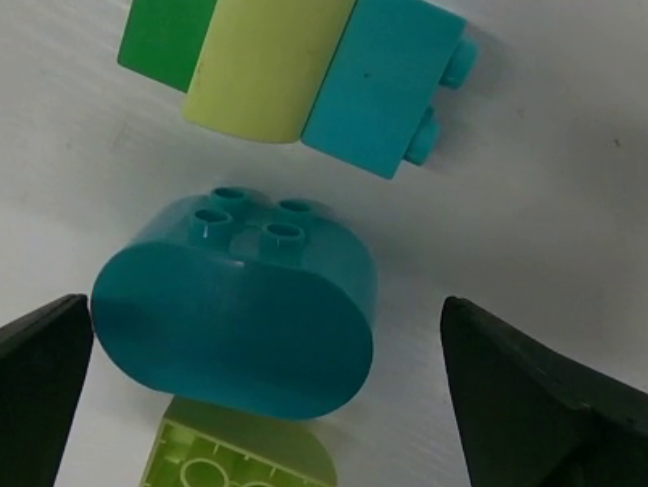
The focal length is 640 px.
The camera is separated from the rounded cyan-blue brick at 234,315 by 5.2 in.
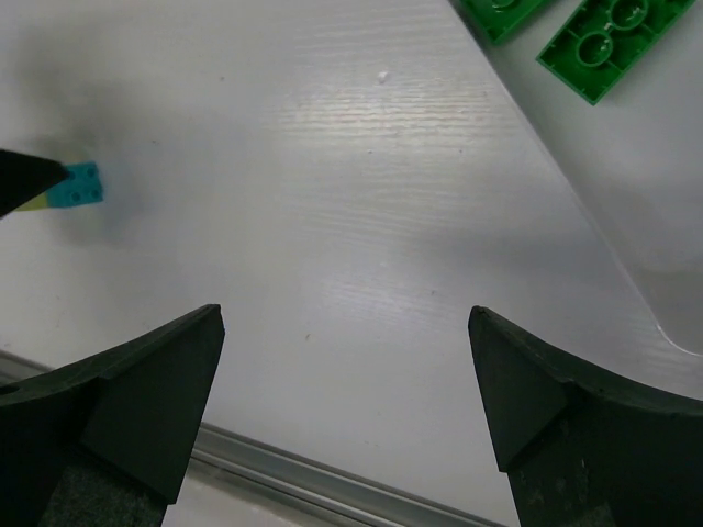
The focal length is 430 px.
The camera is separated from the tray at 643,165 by 7.6 in.
